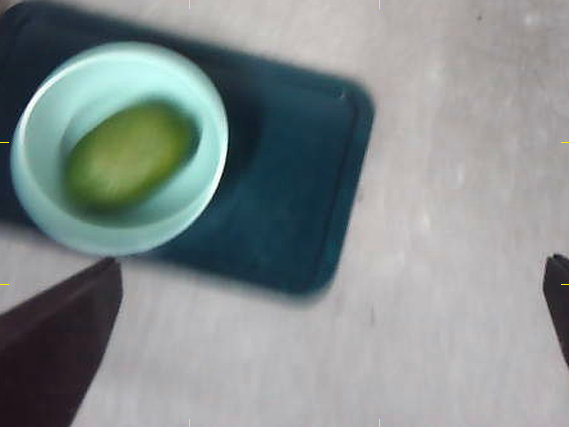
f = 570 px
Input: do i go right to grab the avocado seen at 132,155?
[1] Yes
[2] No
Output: 2
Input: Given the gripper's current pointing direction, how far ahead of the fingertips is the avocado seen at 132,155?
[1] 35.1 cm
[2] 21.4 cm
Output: 2
